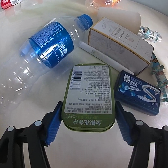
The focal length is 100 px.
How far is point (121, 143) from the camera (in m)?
0.121
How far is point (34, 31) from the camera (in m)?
0.178
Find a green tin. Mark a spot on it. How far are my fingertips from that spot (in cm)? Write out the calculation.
Where the fingertips would meet: at (88, 107), depth: about 13.1 cm
Green tin: at (88, 96), depth: about 9.8 cm
Ahead = object depth - fingertip depth = 9.8 - 13.1 = -3.3 cm
Right of the fingertips: about 0.0 cm
Down from the fingertips: about -2.1 cm
Distance = sqrt(ahead^2 + right^2 + down^2) = sqrt((-3.3)^2 + 0.0^2 + (-2.1)^2) = 3.9 cm
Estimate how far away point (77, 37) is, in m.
0.130
